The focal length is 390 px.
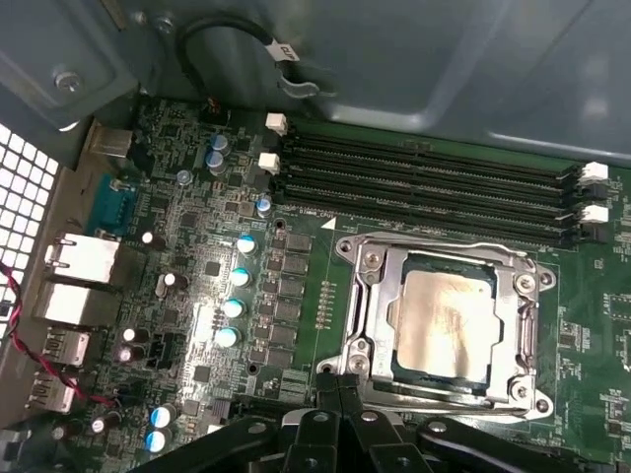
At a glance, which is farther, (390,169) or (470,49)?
(390,169)

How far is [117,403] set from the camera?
0.152 meters

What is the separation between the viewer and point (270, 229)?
0.184m

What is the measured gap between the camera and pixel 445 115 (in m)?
0.181

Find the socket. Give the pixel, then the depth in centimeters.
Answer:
(399, 368), 16.7 centimeters

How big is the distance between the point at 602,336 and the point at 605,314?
10 millimetres

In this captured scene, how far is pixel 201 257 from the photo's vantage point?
18.1 centimetres

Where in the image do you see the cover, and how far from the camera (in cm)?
(380, 315), 17.0 cm

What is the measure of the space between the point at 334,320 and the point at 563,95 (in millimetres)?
131

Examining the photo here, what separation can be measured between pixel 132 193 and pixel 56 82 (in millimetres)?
70

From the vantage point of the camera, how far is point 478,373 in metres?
0.164

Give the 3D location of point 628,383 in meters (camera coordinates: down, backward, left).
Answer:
(0.063, -0.171, -0.139)

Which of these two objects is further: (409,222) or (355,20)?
(409,222)

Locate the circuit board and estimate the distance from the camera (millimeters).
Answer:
(198, 286), 178 millimeters

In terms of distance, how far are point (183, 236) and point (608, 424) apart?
205 mm

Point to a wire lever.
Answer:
[426,242]

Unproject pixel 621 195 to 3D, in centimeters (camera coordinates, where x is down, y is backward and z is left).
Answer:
(-2.2, -19.0, -15.2)

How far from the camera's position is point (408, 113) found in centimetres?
18.8

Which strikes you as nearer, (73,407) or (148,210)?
(73,407)

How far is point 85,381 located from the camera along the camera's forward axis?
0.525ft

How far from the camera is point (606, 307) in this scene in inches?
7.00

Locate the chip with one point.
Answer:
[444,319]
